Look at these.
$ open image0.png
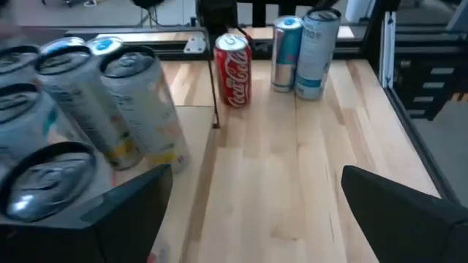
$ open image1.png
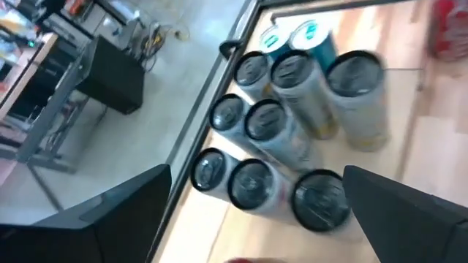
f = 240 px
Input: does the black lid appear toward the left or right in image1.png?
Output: right
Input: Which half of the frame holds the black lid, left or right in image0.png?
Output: left
